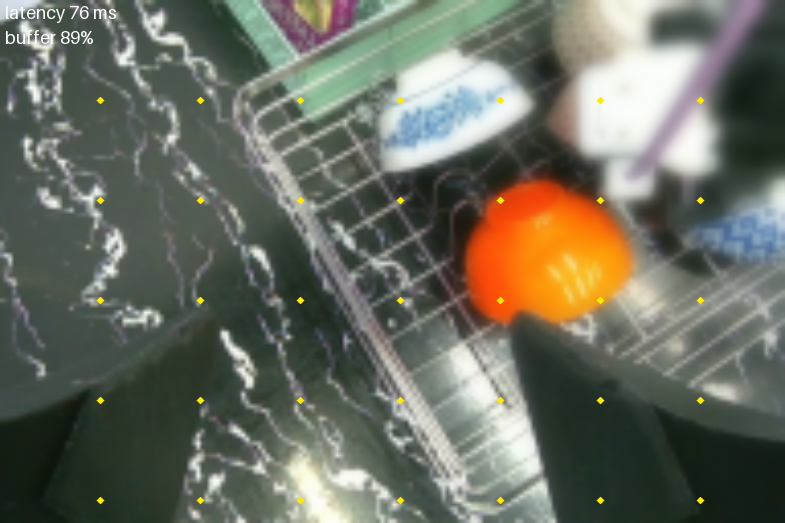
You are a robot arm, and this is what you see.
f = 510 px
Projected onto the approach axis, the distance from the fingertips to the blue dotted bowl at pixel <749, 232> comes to 16 cm.
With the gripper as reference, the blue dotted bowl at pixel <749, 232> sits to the right.
